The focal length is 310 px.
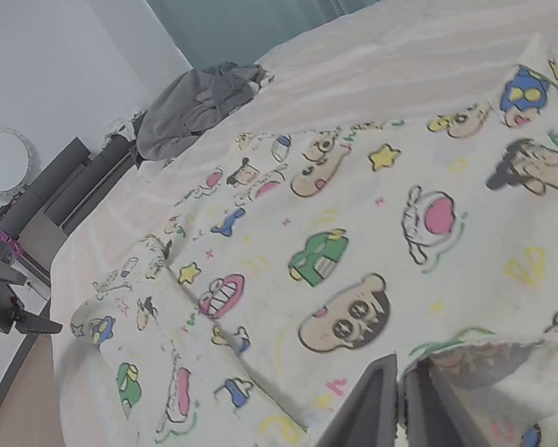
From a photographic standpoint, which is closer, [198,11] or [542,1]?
[542,1]

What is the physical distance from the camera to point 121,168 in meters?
2.459

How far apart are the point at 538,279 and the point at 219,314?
0.210 metres

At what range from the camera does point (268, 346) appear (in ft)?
0.601

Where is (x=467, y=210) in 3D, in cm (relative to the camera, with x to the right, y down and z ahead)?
(10.1, -0.6, 14.9)

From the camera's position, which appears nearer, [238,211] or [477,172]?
[477,172]

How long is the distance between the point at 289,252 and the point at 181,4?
2.612m

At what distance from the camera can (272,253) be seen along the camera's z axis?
254 millimetres

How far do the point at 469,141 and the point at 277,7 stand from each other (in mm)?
1913

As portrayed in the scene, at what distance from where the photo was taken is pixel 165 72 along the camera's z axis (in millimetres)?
2568

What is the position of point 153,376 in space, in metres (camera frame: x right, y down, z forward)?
(-0.097, 0.110, 0.227)

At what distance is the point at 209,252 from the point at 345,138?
162 mm

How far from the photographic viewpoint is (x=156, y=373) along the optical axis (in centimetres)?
22.6

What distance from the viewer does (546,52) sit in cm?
15.6

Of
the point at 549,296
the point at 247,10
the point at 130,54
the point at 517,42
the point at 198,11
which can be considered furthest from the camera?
the point at 130,54

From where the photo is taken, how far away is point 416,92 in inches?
11.70

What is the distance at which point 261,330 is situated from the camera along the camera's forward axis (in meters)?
0.200

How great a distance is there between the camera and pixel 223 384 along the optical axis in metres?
0.168

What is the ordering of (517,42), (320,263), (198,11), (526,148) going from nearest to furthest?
(526,148) → (320,263) → (517,42) → (198,11)

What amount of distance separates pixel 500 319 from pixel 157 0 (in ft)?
9.833

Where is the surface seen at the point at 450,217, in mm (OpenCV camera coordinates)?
(95, -2, 158)

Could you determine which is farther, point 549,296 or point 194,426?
point 194,426

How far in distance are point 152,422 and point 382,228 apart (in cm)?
19.7
